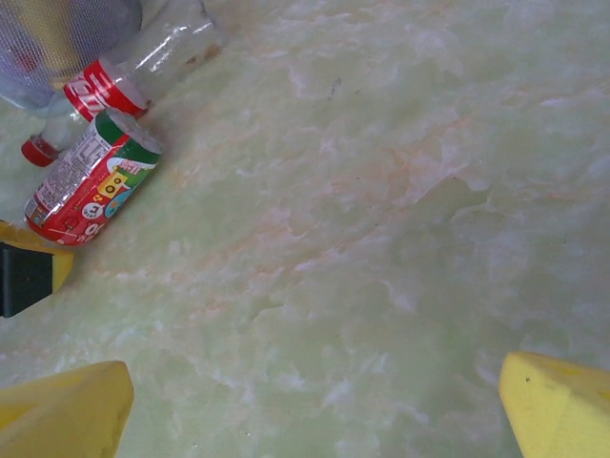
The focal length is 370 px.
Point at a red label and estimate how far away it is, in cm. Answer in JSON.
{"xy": [91, 91], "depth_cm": 34.2}
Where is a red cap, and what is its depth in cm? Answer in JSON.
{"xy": [36, 150], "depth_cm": 38.6}
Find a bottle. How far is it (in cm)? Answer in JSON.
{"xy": [183, 37], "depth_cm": 37.3}
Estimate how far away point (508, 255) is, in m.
0.23
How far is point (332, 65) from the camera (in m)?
0.33
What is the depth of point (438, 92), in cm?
28.4
